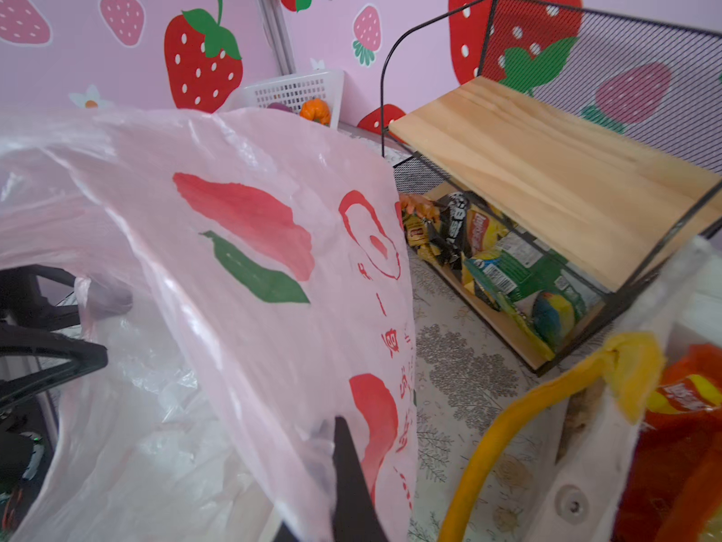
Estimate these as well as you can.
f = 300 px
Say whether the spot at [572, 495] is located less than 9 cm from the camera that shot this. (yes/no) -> No
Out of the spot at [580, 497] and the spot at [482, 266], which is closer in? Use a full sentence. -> For the spot at [580, 497] versus the spot at [482, 266], closer to the camera is the spot at [580, 497].
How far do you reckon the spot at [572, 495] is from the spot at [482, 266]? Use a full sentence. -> The spot at [572, 495] and the spot at [482, 266] sit about 24.7 cm from each other.
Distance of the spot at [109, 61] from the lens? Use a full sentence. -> The camera is separated from the spot at [109, 61] by 46.9 cm.
